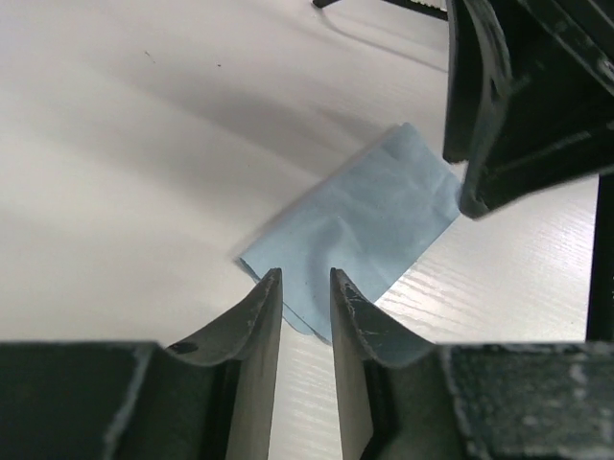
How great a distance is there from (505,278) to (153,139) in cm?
22.3

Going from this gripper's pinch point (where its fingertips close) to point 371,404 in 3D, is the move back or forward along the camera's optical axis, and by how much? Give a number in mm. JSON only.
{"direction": "back", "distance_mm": 93}

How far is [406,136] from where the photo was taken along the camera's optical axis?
0.246 metres

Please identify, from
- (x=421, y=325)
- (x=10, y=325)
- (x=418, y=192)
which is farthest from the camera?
(x=418, y=192)

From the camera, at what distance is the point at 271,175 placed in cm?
21.8

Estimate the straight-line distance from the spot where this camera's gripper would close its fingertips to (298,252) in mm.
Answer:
58

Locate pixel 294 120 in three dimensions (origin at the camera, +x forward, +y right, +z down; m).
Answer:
(0.232, -0.010, -0.068)

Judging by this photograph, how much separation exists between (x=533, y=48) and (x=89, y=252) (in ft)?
0.668

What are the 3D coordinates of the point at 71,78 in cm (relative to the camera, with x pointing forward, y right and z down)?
(21.1, -13.6, -8.6)

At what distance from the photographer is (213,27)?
0.791 feet

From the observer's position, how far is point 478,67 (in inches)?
6.65

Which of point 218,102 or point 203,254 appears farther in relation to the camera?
point 218,102

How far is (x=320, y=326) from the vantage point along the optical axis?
196 mm

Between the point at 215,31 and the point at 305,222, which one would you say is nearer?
the point at 305,222

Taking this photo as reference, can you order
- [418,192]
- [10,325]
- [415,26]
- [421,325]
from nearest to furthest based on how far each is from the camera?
[10,325], [421,325], [418,192], [415,26]

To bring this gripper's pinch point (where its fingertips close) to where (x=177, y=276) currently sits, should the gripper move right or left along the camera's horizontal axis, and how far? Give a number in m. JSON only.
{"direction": "left", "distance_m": 0.066}

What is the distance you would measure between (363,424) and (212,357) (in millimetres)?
30

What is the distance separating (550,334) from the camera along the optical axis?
22.1cm

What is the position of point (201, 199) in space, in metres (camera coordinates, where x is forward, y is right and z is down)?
(0.205, -0.059, -0.016)

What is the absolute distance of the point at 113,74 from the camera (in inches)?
8.55

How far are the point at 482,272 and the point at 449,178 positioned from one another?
63 millimetres

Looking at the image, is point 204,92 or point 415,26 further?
point 415,26

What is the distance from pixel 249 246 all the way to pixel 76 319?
0.292 feet

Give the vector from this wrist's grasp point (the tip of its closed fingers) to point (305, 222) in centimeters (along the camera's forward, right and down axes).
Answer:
(6.4, -0.1, -2.2)

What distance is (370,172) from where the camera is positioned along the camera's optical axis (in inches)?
9.13

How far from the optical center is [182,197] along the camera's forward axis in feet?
0.667

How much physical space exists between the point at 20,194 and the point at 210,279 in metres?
0.104
